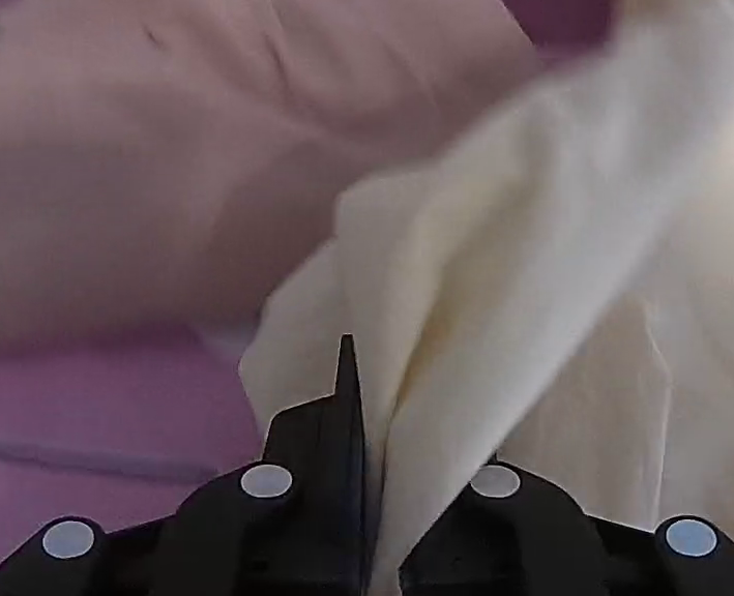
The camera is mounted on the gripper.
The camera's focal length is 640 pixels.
### distance from camera to the surface at (167, 477)? Give it in cm.
~23.4 cm

### Distance of the surface at (176, 403) from the lens? Give it in cm.
~25.0 cm

### hey which is further back, the surface at (39, 483) or the surface at (700, 285)
the surface at (700, 285)

### what is distance of the surface at (199, 460) to the camera
Give it in cm.
~23.7 cm

### Judge whether the surface at (716, 407) lies more than 60 cm away from the camera. True or false?
false

